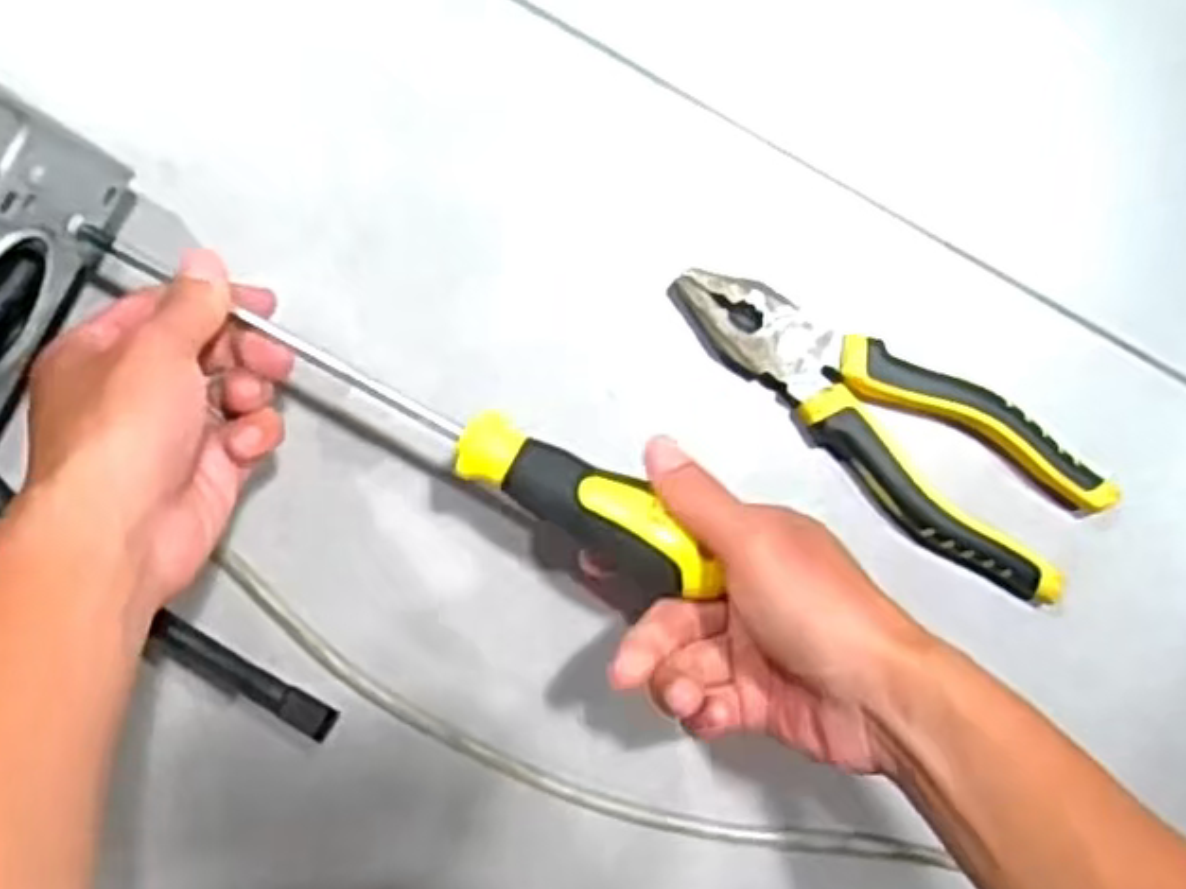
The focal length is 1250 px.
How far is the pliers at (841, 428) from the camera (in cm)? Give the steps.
Opposite edges: (685, 270), (1093, 513)
True size across the line of sight ~ 19.1 cm
Size in the image = sqrt((1093 - 685)**2 + (513 - 270)**2) = 475 px
Distance from the camera = focal length * true size / size in the image = 1250 * 19.1 / 475 = 50.3 cm
